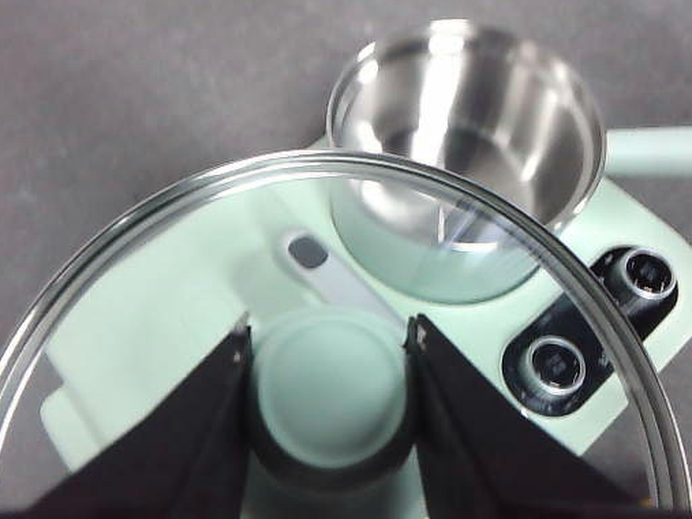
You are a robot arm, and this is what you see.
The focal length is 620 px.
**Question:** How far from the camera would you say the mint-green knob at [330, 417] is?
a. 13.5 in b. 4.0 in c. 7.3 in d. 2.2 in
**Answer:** b. 4.0 in

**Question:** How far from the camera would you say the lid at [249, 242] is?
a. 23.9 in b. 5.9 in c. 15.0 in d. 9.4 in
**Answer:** c. 15.0 in

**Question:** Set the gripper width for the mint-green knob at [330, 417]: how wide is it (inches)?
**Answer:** 1.0 in.

